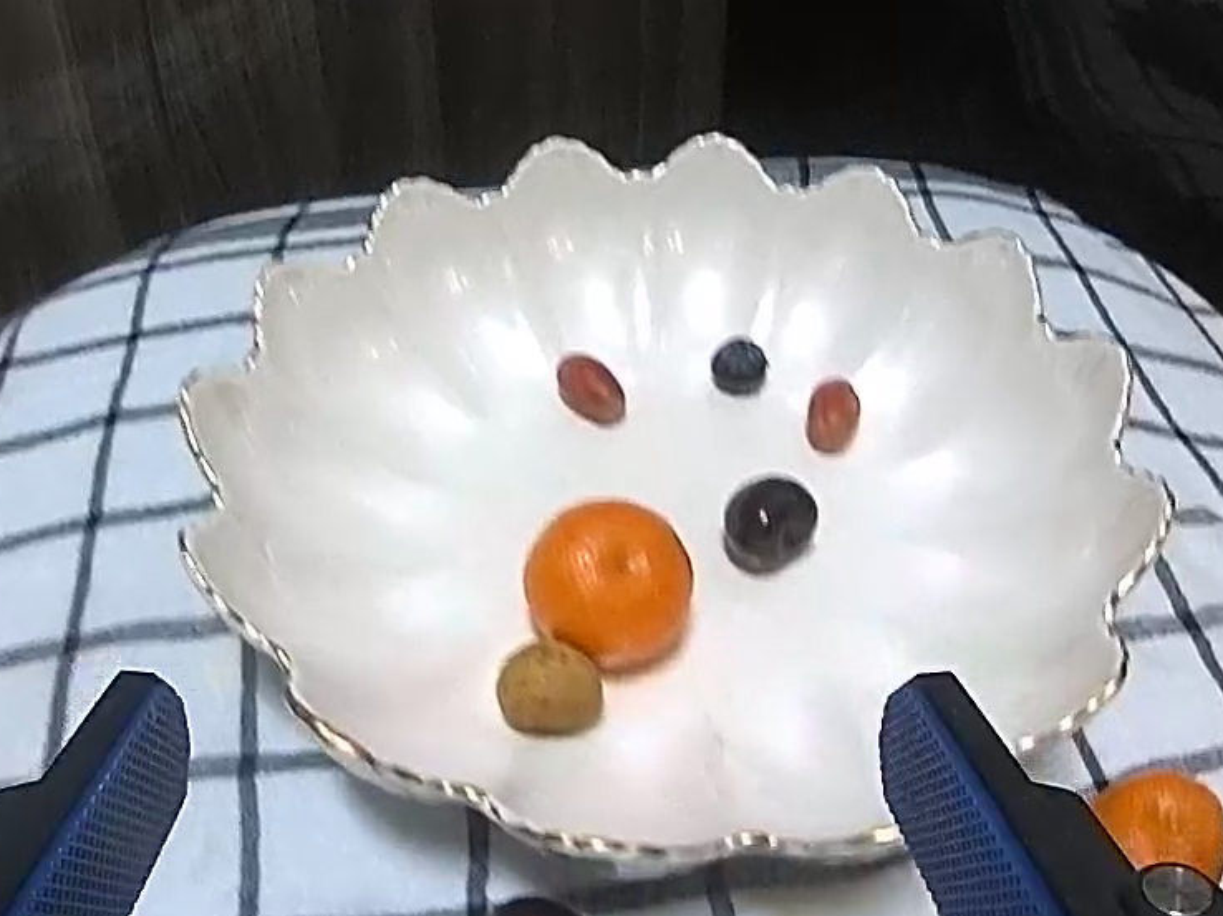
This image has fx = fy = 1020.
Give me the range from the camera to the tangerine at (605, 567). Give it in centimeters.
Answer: roughly 27.0 centimeters
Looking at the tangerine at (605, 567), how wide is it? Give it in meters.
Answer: roughly 0.047 meters
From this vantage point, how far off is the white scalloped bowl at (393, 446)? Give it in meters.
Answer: roughly 0.344 meters
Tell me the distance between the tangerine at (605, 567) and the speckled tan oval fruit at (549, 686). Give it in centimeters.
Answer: roughly 3.5 centimeters
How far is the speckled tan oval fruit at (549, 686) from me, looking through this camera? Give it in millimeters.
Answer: roughly 257 millimeters
